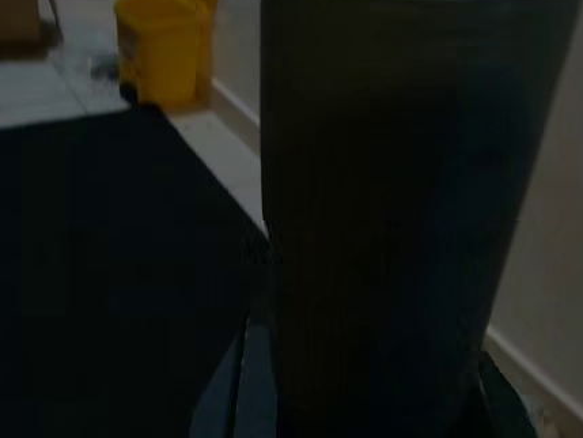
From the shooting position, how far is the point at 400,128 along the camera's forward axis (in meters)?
0.056

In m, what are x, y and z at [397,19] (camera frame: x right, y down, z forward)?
(0.010, -0.019, 0.052)

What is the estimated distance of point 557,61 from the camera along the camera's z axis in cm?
6.1

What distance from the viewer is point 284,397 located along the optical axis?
0.070 meters

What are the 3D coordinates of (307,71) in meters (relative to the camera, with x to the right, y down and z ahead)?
(0.002, -0.015, 0.057)

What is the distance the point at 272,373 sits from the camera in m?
0.072

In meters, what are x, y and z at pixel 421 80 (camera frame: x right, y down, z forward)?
(0.013, -0.014, 0.054)

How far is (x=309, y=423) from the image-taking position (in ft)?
0.218

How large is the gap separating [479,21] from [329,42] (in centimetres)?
1.5

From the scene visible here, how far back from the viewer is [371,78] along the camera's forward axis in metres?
0.054

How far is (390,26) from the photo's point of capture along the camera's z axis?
52mm

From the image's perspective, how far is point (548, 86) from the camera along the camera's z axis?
0.063 metres

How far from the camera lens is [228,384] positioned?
0.076 m
